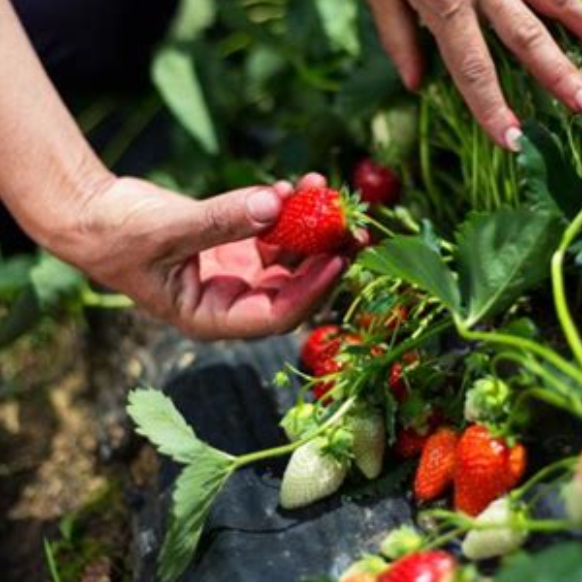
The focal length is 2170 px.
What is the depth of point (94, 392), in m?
1.137
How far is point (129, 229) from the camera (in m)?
0.897
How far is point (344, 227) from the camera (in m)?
0.886
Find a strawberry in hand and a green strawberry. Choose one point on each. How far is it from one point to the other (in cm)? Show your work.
Strawberry in hand: pixel (315, 222), depth ≈ 87.8 cm
Green strawberry: pixel (311, 476), depth ≈ 86.0 cm
Gap in the image plane ≈ 10.1 cm
Depth gap = 87.8 − 86.0 = 1.8 cm
Total distance = √(gap in the image plane² + depth gap²) = √(10.1² + 1.8²) = 10.3 cm
